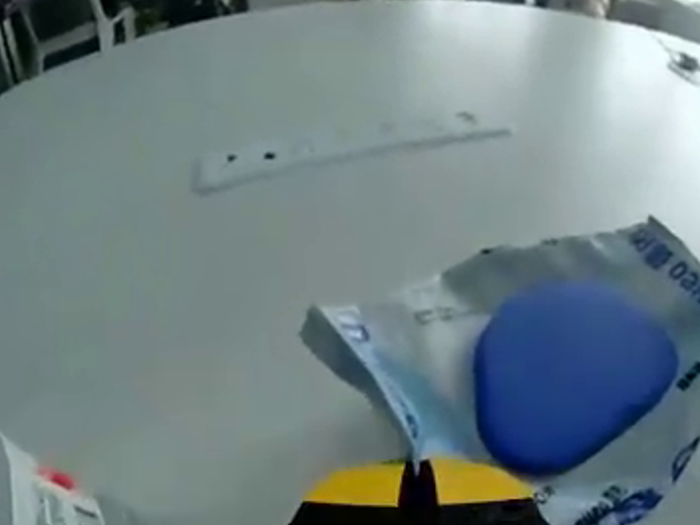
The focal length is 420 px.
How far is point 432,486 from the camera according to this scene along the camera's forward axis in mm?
90

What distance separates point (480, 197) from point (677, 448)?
0.757 ft

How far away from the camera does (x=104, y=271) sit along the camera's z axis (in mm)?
263

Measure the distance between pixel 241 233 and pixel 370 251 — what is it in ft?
0.297

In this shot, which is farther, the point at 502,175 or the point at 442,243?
the point at 502,175

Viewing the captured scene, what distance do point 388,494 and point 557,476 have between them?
2.94 inches

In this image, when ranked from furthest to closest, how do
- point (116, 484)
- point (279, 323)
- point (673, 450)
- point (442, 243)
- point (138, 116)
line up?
point (138, 116) → point (442, 243) → point (279, 323) → point (116, 484) → point (673, 450)

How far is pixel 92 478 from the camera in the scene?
168 millimetres

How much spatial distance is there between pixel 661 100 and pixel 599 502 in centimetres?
68.0

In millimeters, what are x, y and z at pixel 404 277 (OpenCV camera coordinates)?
(33, 9, 256)

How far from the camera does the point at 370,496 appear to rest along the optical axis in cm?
8.8

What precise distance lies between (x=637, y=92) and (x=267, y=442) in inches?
27.33

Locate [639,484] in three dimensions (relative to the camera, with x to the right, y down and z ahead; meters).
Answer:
(0.106, 0.083, 0.114)

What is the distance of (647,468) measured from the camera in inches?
4.60

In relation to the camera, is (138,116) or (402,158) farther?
(138,116)

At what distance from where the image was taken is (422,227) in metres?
0.287

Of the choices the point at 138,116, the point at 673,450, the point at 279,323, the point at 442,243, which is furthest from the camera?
the point at 138,116

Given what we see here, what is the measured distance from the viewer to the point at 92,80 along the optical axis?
1.787 feet

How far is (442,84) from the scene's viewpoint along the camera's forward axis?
0.461 metres

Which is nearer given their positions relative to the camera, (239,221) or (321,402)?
(321,402)

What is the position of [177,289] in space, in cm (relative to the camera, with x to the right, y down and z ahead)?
(-11.0, 1.6, 25.2)

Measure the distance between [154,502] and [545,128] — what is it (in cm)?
46.1

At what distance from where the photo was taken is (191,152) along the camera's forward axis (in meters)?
0.362
